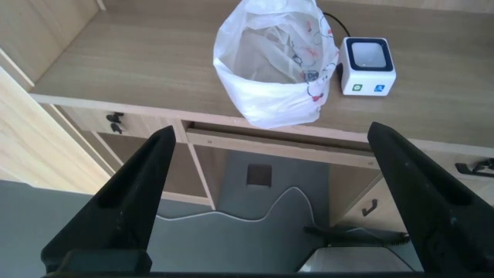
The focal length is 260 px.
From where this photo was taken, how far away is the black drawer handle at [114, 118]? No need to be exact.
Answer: 0.55 meters
